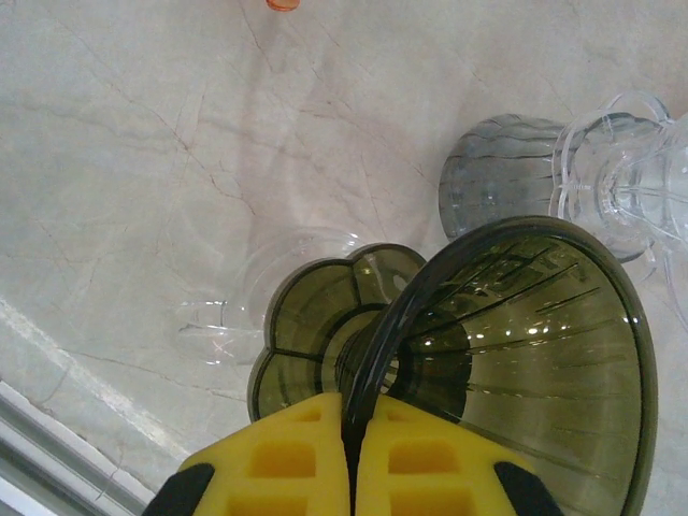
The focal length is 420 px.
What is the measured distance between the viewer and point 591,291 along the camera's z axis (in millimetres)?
135

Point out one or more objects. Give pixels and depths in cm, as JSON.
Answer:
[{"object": "dark dripper", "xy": [516, 344], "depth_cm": 14.8}]

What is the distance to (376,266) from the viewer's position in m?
0.161

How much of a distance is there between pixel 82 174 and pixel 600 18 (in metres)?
0.379

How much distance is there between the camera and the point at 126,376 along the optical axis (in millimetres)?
232

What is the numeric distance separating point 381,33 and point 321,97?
0.058 meters

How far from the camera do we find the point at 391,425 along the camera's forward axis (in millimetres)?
75

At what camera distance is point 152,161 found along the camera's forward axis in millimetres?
227

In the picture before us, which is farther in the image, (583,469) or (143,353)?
(143,353)

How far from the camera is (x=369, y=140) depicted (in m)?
0.268

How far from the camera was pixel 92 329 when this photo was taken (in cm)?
22.4

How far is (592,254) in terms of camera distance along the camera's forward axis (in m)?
0.123

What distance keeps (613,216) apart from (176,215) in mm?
225

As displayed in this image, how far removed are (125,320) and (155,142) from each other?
0.098 m

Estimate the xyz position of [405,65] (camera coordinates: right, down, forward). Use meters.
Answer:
(0.043, -0.126, 0.272)

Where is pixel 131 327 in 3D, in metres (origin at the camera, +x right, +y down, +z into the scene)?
(-0.114, 0.037, 0.231)

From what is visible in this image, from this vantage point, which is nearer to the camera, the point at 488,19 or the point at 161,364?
the point at 161,364

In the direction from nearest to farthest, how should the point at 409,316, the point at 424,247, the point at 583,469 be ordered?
the point at 409,316 < the point at 583,469 < the point at 424,247
